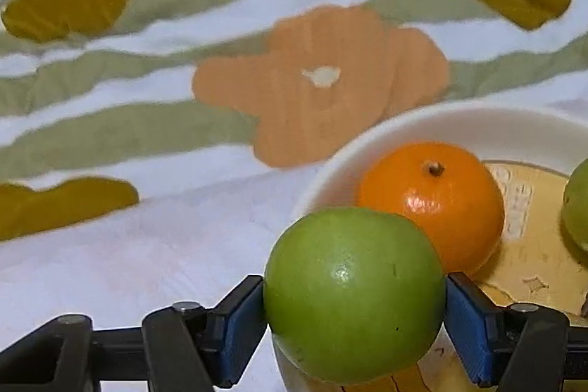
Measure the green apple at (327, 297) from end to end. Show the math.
Actual span ≈ 4.8 cm
Opposite edges: (264, 303), (445, 286)
Span in pixels = sqrt((445 - 264)^2 + (303 - 286)^2) = 182 px
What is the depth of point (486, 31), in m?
0.629
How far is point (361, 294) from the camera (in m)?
0.126
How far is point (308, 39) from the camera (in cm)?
63.0
